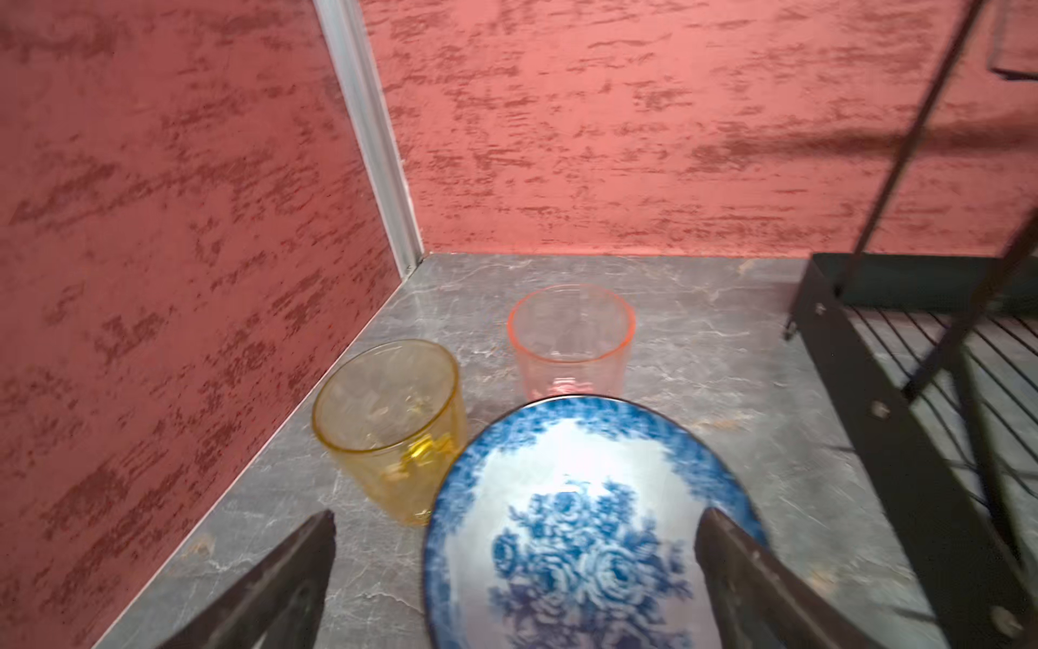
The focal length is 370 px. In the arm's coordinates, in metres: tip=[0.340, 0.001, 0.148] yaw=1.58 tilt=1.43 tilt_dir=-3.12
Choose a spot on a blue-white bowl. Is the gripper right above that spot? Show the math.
Blue-white bowl: at (574, 496)
Going straight down, the gripper lands at: (531, 643)
Offset right in the image ~ 0.023 m
Offset up in the image ~ 0.051 m
Image right, in the arm's axes = (cos(yaw), sin(yaw)) = (cos(1.58), sin(1.58)) = (-0.009, 1.000)
Image up, in the arm's axes = (-sin(yaw), cos(yaw)) = (-1.000, -0.009)
Move = offset right * image right + offset up * image up = 0.023 * (-0.009, 1.000) + 0.051 * (-1.000, -0.009) = (-0.051, 0.023) m
Target = tip + move = (0.340, 0.001) + (-0.051, 0.023) = (0.289, 0.024) m
Distance to move = sqrt((-0.051)**2 + 0.023**2) = 0.056 m
Lined up (within 0.02 m)? 0.056 >= 0.02, so no
